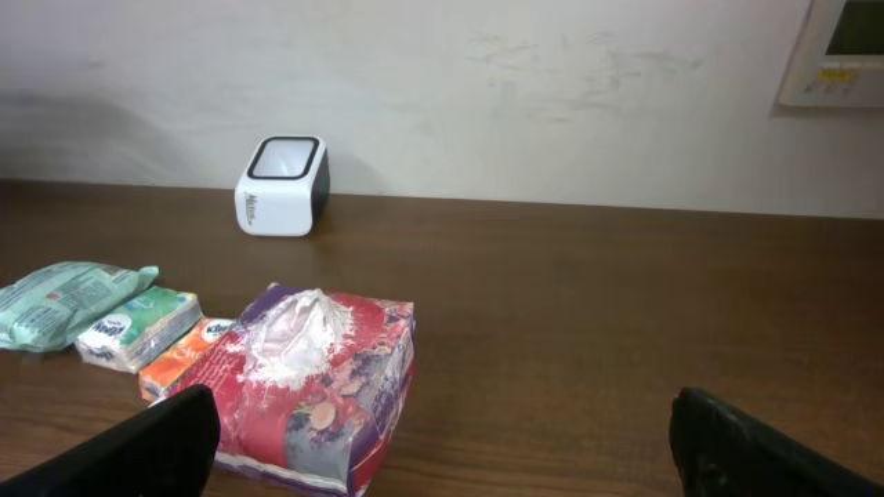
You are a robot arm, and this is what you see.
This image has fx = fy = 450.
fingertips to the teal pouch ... 0.386 m
